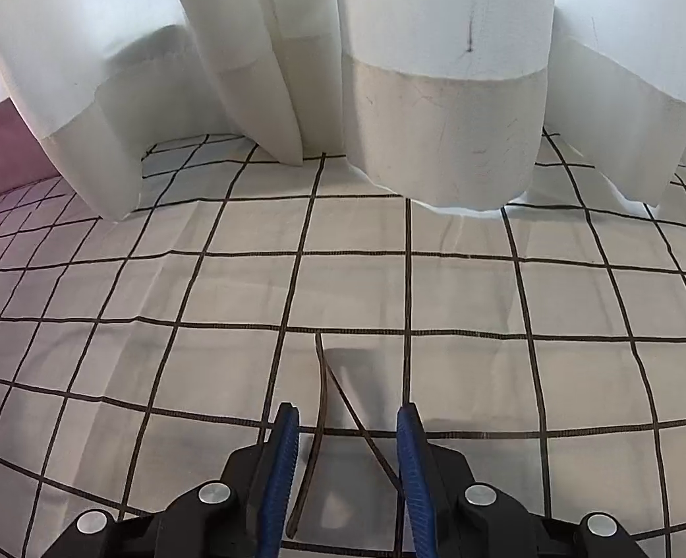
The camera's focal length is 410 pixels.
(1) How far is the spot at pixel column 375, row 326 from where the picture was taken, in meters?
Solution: 0.151m
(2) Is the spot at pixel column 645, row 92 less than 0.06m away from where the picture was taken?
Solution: no
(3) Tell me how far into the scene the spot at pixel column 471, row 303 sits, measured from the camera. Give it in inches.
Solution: 6.0in
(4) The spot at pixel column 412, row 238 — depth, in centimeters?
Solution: 17.9cm
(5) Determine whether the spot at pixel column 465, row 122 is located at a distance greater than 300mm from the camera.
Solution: no
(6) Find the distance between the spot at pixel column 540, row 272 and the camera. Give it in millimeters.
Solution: 160mm
